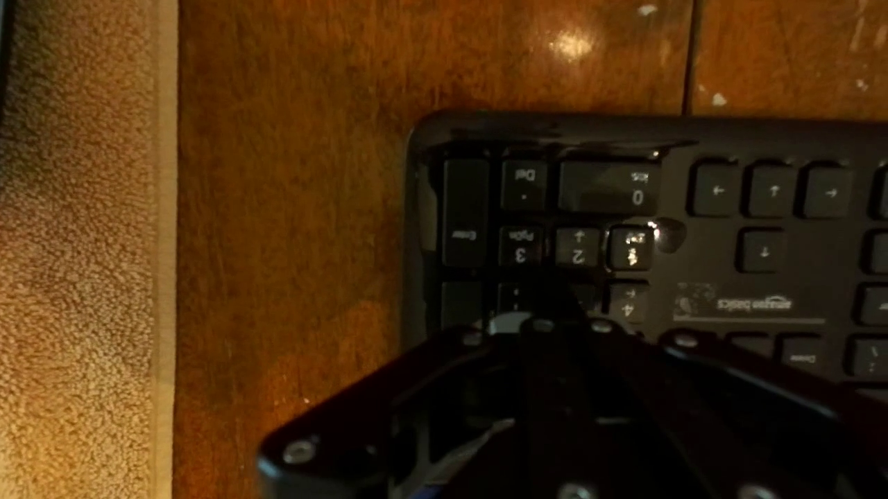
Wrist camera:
Planning a pinch grasp: is the key seen at (576, 247) narrower than the 3 cm finger gap?
Answer:
Yep.
depth of the key seen at (576, 247)
Answer in cm. Just the number.
Answer:
16.9
